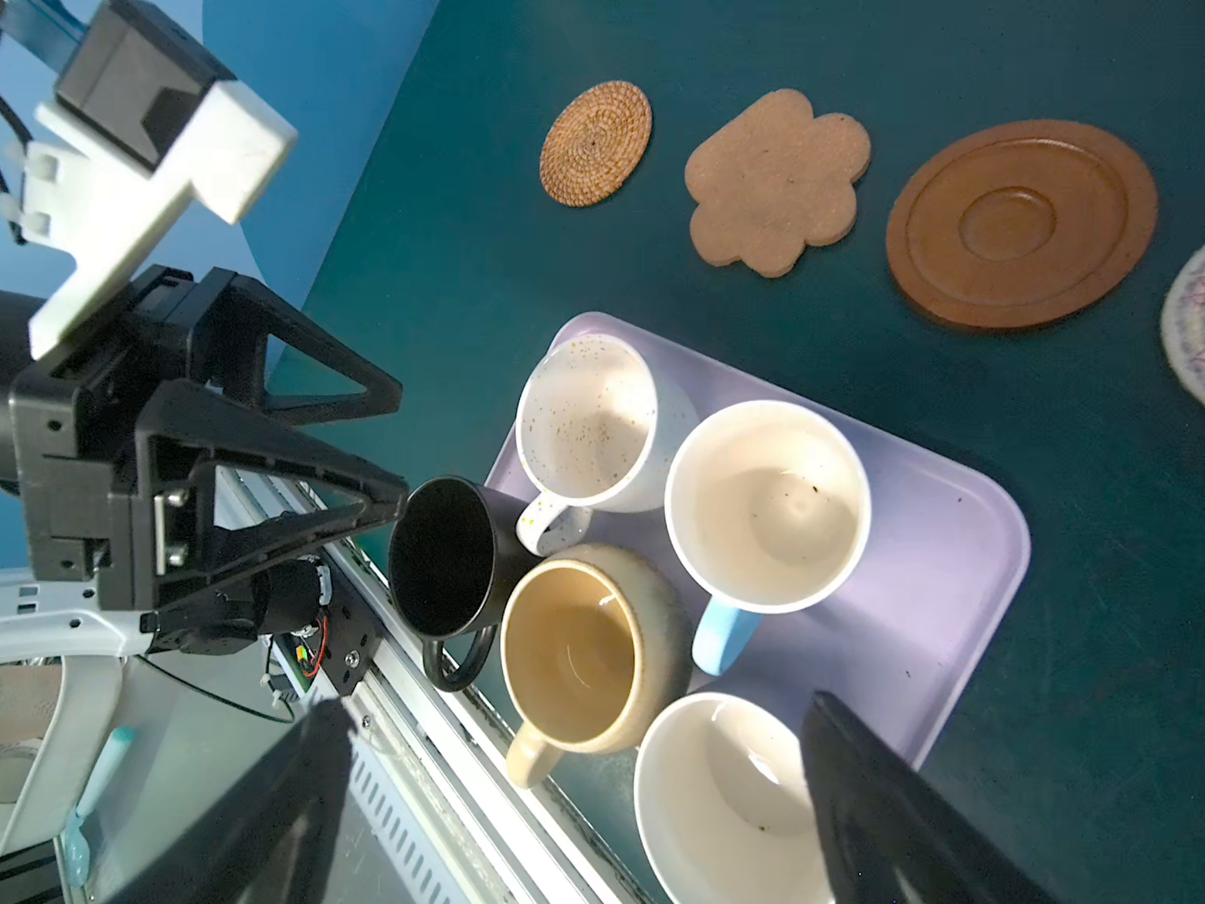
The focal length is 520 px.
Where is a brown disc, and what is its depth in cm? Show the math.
Pixel: (1025, 217)
Opposite edges: (1006, 124), (1038, 324)
Apparent span = √((1038 − 1006)² + (324 − 124)²) = 203 px
Real span ≈ 10.9 cm
Depth = focal length × real span / apparent span = 520 × 10.9 / 203 = 27.9 cm
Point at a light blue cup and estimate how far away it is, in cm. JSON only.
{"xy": [768, 507], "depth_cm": 30.7}
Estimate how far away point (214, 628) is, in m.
0.409
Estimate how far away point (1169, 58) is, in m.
0.260
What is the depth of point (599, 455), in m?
0.352
